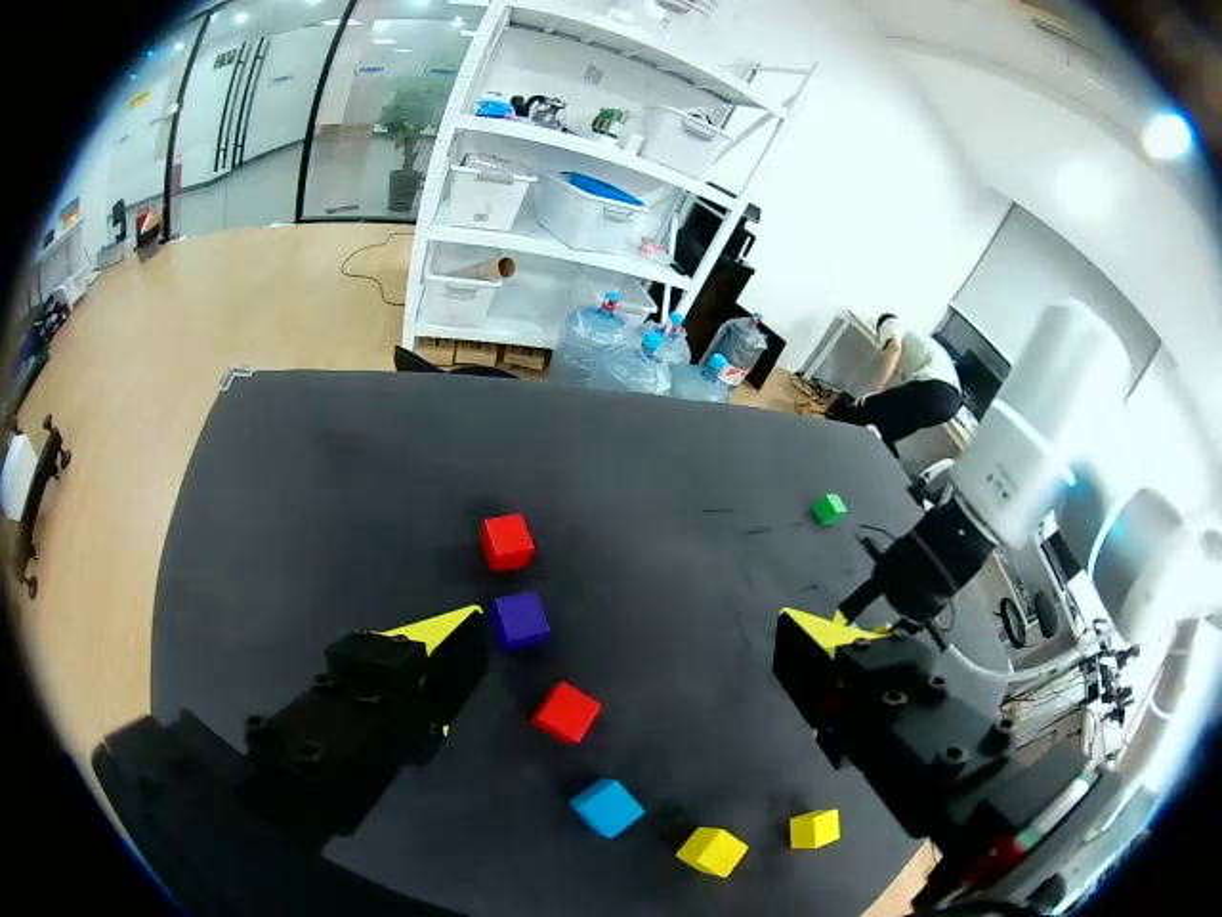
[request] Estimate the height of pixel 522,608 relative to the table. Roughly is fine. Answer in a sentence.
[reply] Its height is 29 mm.
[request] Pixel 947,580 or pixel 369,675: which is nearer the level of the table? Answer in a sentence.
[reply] Pixel 947,580 is lower.
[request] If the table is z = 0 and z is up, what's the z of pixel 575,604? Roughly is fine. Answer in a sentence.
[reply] Its height is 0 mm.
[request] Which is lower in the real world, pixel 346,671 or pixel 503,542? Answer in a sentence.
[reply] Pixel 503,542 is lower.
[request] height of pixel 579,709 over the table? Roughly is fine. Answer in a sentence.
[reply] It's 29 mm up.
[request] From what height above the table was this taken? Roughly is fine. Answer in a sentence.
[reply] The camera is at 276 mm.
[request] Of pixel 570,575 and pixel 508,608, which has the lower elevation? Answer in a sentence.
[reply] It's pixel 570,575.
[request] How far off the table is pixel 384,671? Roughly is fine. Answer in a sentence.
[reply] Its height is 195 mm.
